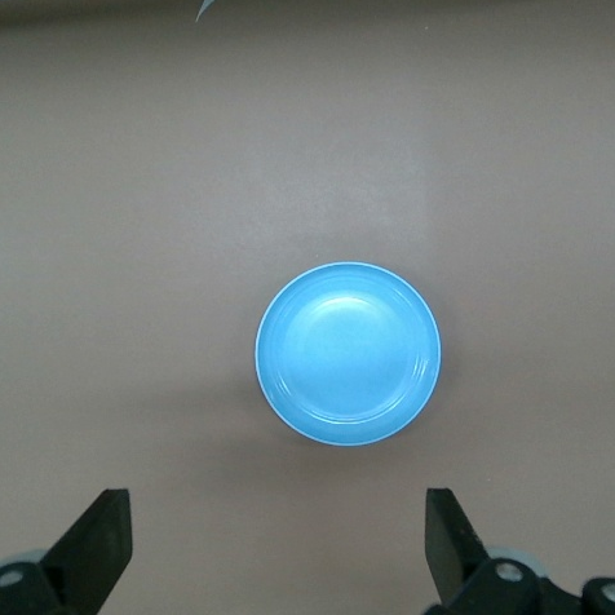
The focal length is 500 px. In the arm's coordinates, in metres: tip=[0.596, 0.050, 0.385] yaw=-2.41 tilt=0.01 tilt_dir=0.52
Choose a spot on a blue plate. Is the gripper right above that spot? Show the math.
Blue plate: pixel (348, 354)
Going straight down, the gripper lands at: (306, 337)
Error right in the image: about 0.045 m
Error up in the image: about -0.020 m
Image right, in the arm's axes = (cos(yaw), sin(yaw)) = (cos(-2.41), sin(-2.41)) = (-0.744, -0.668)
Image up, in the arm's axes = (-sin(yaw), cos(yaw)) = (0.668, -0.744)
Move = error right * image right + error up * image up = 0.045 * (-0.744, -0.668) + (-0.020) * (0.668, -0.744) = (-0.047, -0.015) m
Target = tip + move = (0.596, 0.050) + (-0.047, -0.015) = (0.549, 0.035) m
Distance to move = sqrt((-0.047)^2 + (-0.015)^2) = 0.049 m
Lined up (within 0.02 m)? 0.049 >= 0.02, so no
